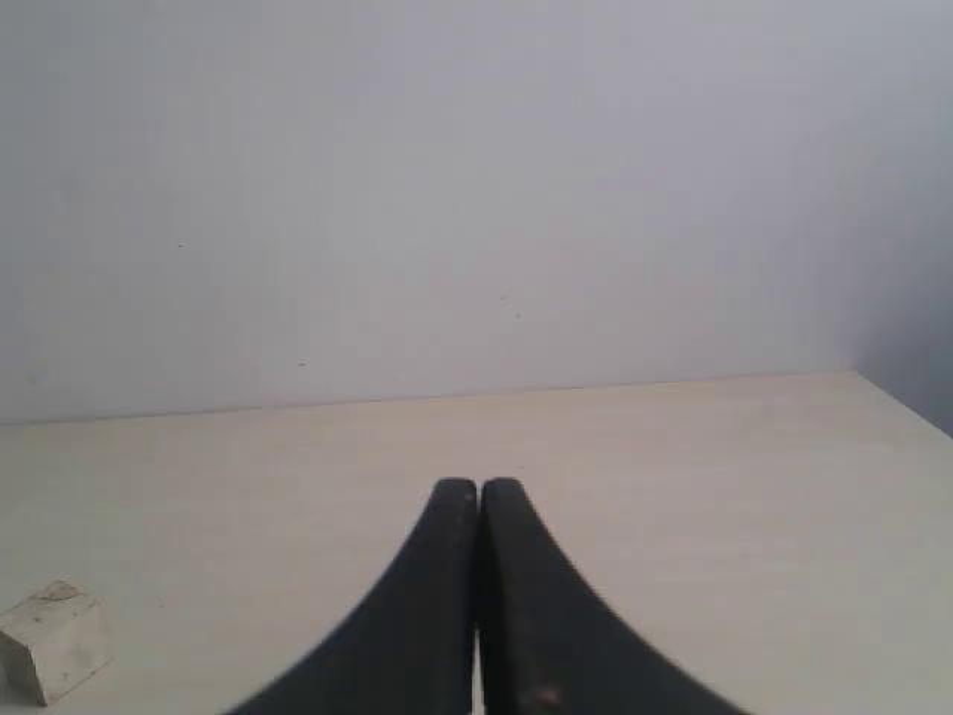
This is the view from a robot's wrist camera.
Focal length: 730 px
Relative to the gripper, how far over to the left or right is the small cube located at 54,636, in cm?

21.0 centimeters to the left

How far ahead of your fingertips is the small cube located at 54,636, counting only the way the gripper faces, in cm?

19.8 centimeters

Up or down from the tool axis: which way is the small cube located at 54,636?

down

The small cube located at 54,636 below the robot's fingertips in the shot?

yes

